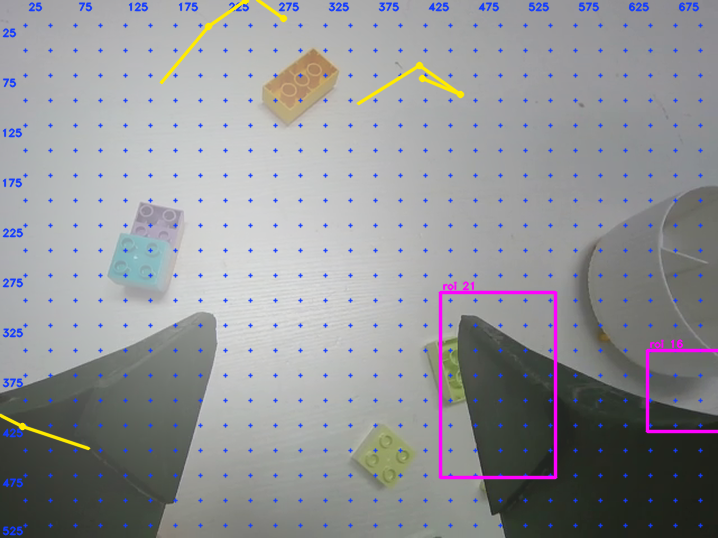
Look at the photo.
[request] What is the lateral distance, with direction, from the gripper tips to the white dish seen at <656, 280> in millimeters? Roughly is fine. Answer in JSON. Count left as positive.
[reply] {"left_mm": -226}
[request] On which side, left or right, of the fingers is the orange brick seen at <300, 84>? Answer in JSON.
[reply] {"result": "left"}
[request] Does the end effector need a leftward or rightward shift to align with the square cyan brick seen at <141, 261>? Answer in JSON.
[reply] {"result": "left"}
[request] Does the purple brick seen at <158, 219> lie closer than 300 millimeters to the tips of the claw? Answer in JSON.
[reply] {"result": true}
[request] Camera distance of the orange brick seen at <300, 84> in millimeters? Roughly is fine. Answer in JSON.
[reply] {"result_mm": 371}
